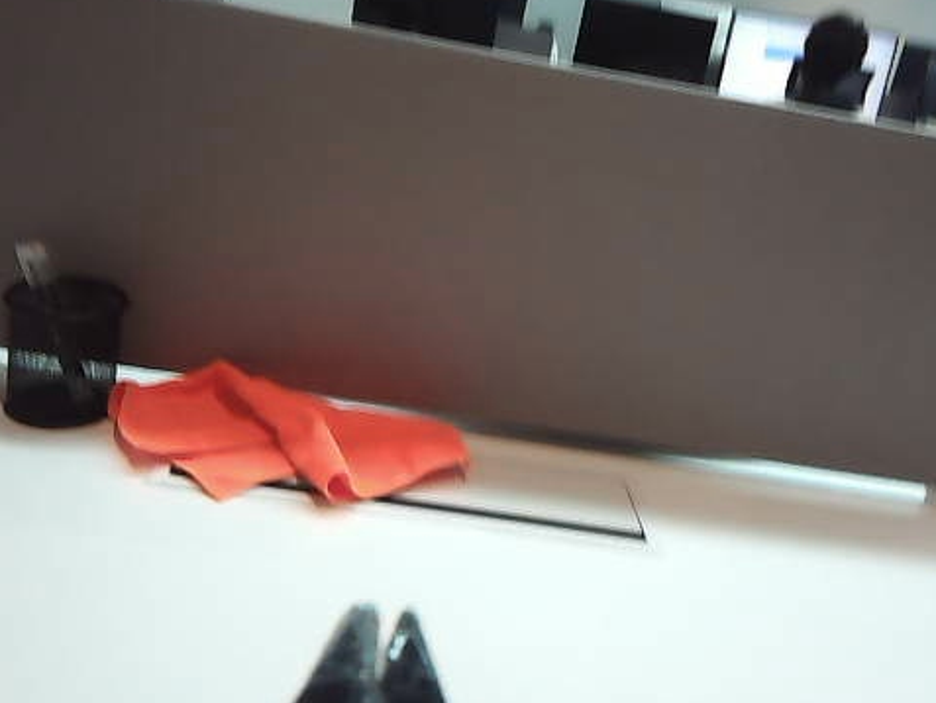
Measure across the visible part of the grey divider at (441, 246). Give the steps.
Actual size ≈ 31.4 cm
Edge pixels: (415, 408), (474, 53)
Apparent size = sqrt((474 - 415)^2 + (408 - 53)^2) = 360 px
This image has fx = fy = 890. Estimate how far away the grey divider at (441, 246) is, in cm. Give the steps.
Depth = focal length * actual size / apparent size = 890 * 31.4 / 360 = 77.6 cm
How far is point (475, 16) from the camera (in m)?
2.570
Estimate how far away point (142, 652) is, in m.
0.502
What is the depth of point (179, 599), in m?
0.549
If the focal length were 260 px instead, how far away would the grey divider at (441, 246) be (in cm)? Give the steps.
Depth = focal length * actual size / apparent size = 260 * 31.4 / 360 = 22.7 cm
